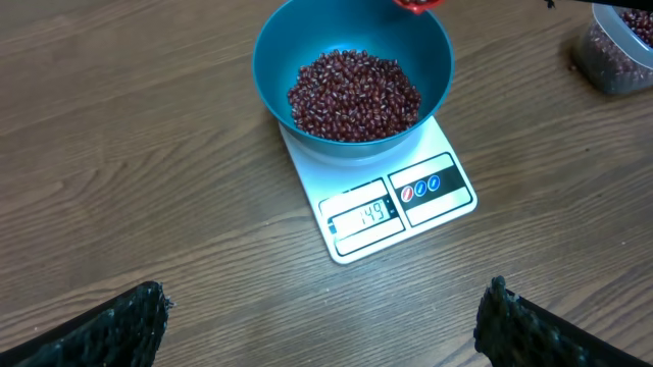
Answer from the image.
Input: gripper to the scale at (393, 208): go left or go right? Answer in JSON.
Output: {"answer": "right"}
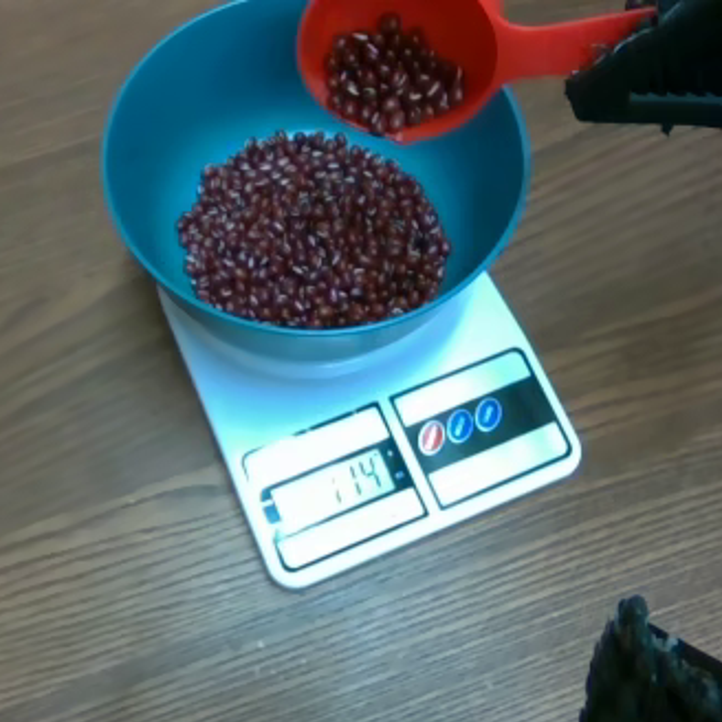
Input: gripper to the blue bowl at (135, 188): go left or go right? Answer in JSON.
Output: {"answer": "left"}
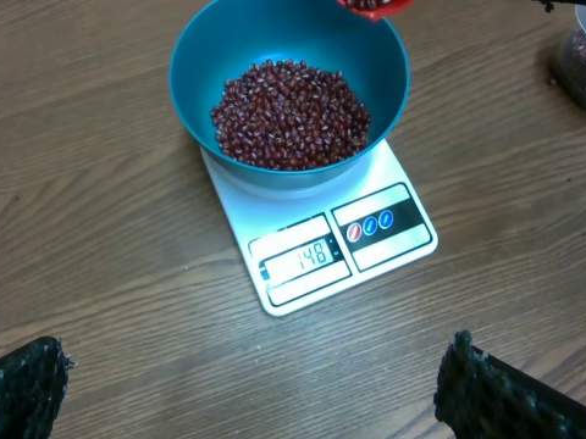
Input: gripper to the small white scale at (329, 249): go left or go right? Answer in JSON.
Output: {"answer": "right"}
